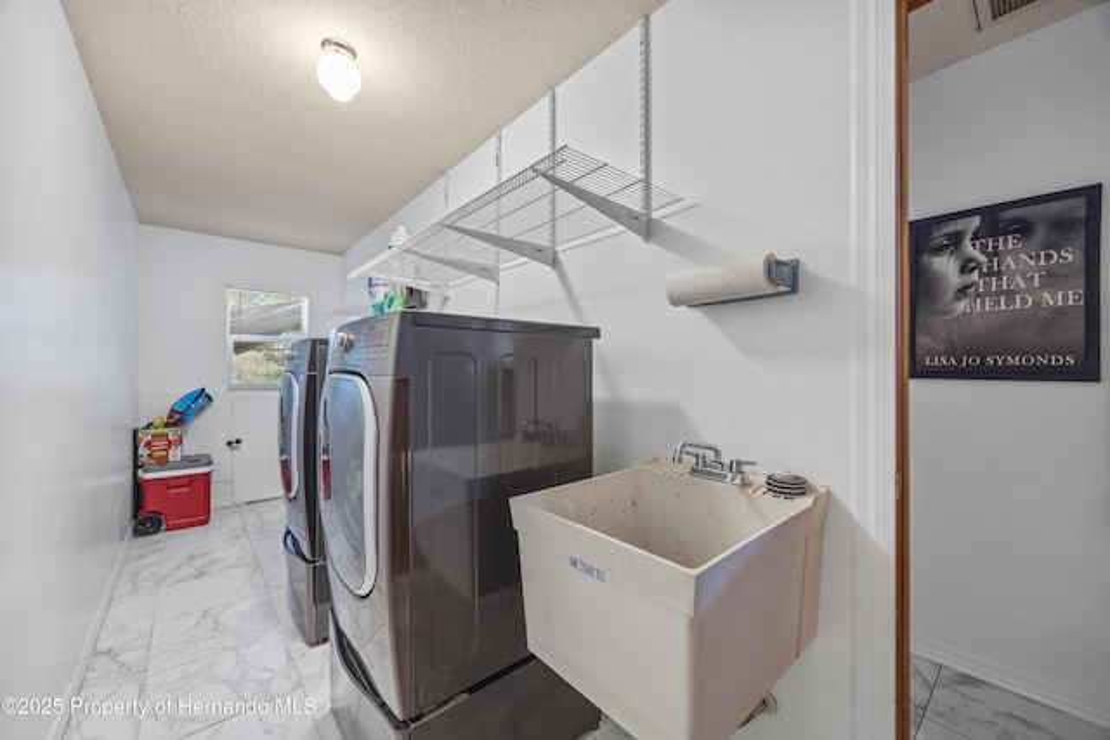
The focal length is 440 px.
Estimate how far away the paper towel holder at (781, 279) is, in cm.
117.3
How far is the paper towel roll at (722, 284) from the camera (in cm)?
121.0
